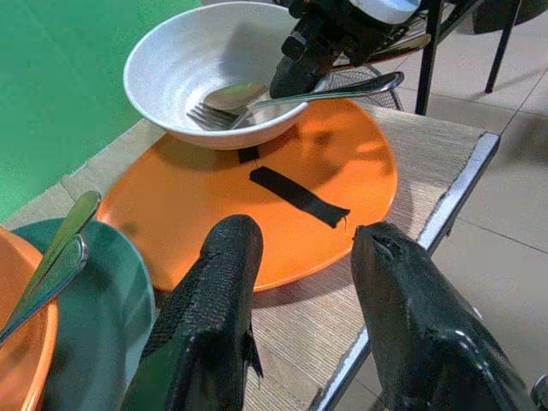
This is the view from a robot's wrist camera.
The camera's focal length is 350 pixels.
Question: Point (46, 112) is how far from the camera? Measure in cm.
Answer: About 31.8 centimeters.

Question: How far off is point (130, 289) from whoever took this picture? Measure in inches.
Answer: Around 8.0 inches.

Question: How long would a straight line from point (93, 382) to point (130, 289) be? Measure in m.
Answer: Best guess: 0.051 meters.

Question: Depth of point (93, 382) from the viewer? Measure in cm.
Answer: That's 18.8 centimeters.

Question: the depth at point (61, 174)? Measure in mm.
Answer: 345 millimeters.

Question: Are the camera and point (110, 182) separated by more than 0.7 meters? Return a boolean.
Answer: False

